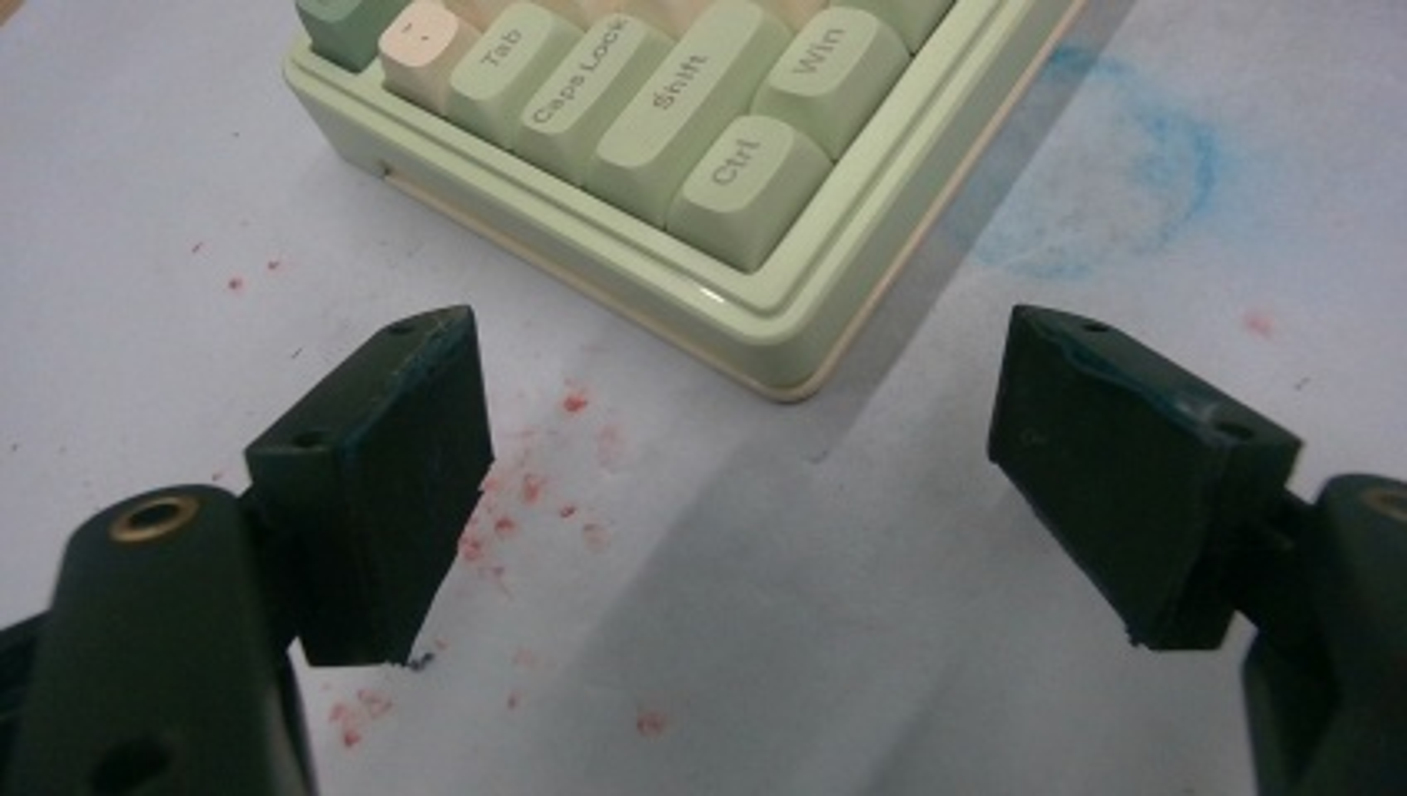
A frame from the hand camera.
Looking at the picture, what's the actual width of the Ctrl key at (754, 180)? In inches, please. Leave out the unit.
0.7
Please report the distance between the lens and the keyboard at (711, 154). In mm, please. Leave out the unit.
113
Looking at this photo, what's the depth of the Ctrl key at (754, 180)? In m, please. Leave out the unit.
0.108
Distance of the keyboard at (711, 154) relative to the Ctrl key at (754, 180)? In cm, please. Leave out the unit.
1.0
